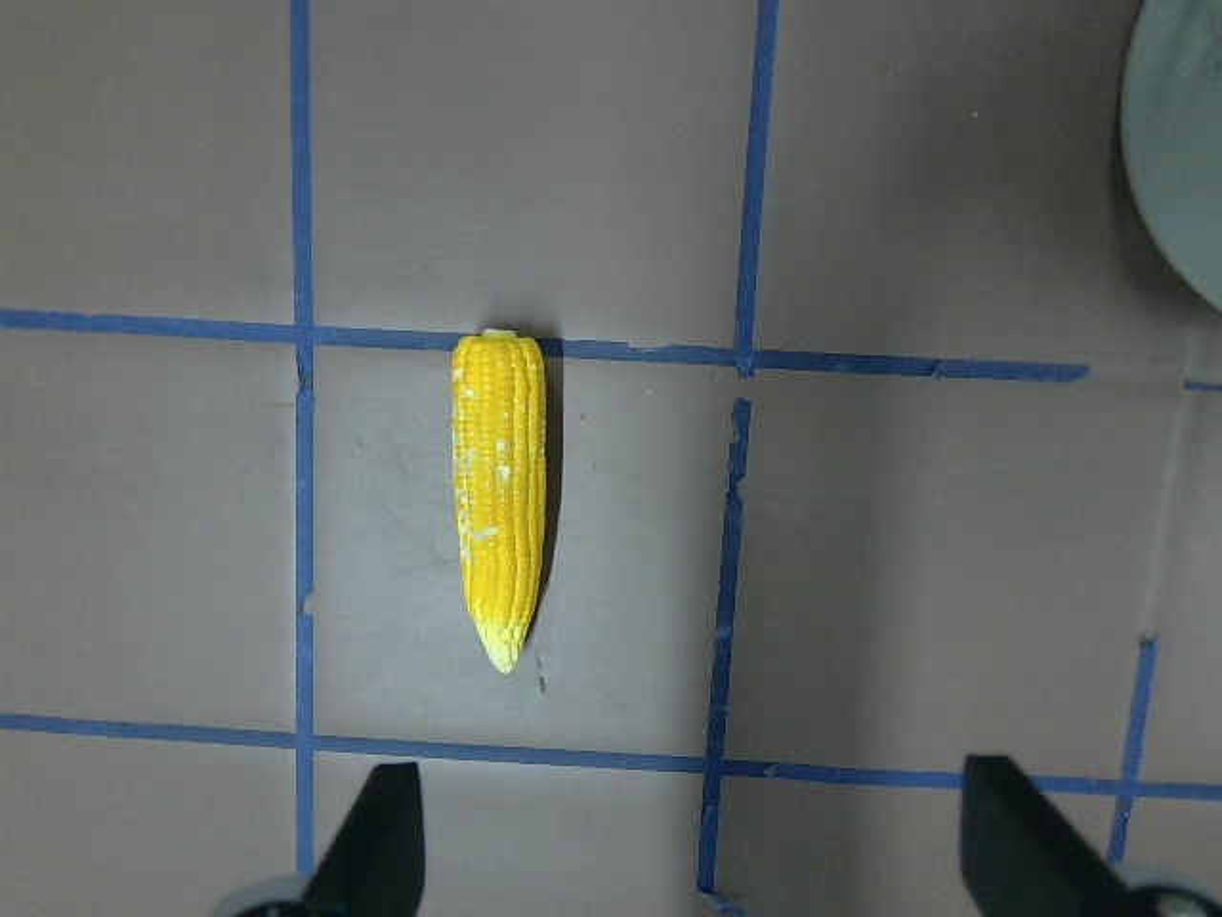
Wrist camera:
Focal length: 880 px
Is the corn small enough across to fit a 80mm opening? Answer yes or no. yes
